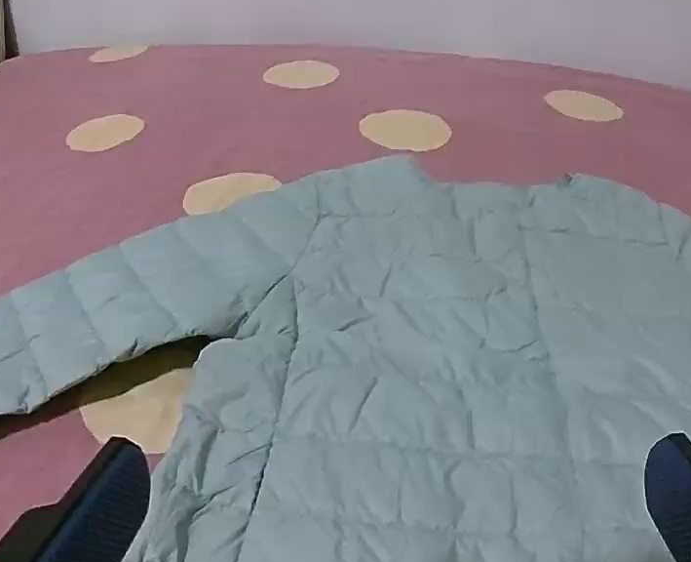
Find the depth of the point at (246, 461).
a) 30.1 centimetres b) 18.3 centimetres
a)
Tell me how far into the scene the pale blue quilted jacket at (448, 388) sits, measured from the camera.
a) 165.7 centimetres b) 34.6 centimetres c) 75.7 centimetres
b)
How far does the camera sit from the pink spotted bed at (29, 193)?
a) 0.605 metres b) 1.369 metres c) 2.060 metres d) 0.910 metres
a)
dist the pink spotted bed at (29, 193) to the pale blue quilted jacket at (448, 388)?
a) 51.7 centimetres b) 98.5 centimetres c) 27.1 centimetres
a)
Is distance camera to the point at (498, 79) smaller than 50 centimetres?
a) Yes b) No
b)
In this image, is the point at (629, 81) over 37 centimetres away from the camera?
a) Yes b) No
a)
